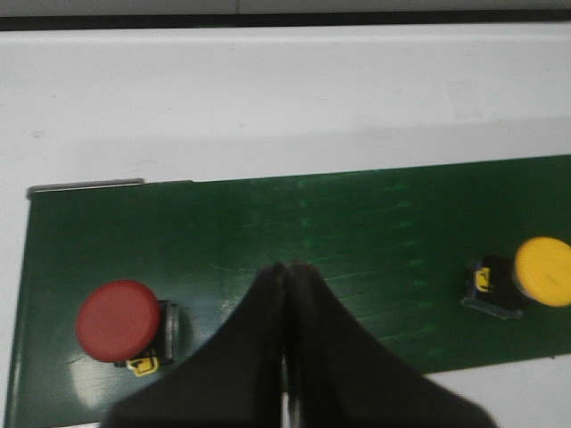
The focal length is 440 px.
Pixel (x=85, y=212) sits 301 mm from the camera.
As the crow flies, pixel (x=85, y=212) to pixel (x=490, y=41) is 444 mm.
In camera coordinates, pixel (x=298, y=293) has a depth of 99 mm.
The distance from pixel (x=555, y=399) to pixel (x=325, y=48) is 378 mm.
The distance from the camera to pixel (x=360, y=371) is 69 mm.
